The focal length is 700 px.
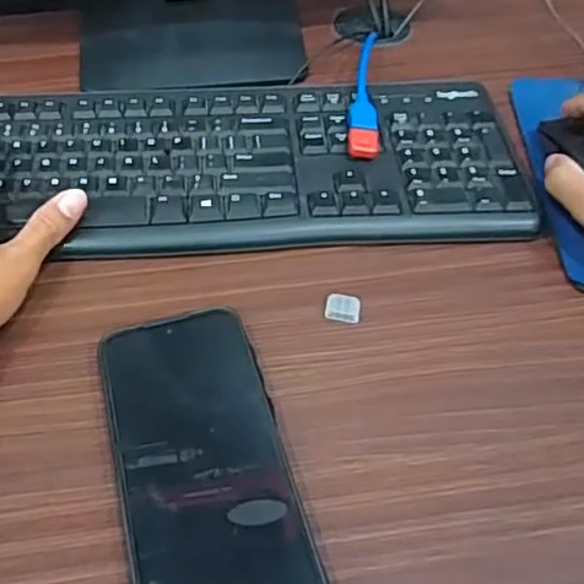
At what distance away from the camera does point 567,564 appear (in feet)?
1.15

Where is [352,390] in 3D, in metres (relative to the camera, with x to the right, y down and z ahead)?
(0.029, 0.048, 0.388)

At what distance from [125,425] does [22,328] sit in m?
0.10

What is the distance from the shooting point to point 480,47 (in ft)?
2.02

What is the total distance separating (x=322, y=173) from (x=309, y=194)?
0.02m

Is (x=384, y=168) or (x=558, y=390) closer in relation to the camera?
(x=558, y=390)

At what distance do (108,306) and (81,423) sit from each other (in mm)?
72

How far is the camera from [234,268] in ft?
1.40

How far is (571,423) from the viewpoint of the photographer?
0.39m

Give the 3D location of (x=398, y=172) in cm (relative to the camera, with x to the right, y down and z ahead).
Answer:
(6.7, -8.2, 46.4)

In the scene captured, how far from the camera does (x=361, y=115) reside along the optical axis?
18.96 inches

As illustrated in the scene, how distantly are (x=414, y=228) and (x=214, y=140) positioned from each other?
147 millimetres

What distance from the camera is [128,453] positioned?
13.29 inches

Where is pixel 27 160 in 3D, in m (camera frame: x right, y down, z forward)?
(-0.182, -0.091, 0.450)

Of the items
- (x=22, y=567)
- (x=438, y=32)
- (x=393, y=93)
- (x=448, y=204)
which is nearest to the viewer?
(x=22, y=567)

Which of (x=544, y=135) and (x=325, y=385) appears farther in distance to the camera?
(x=544, y=135)

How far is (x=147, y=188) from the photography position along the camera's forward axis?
442mm

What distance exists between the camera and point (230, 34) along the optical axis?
57.4 cm

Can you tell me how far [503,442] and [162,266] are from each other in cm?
20.7

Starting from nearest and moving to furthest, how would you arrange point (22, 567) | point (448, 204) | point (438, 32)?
point (22, 567), point (448, 204), point (438, 32)

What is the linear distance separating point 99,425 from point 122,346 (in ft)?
0.13

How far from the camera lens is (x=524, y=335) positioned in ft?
1.37
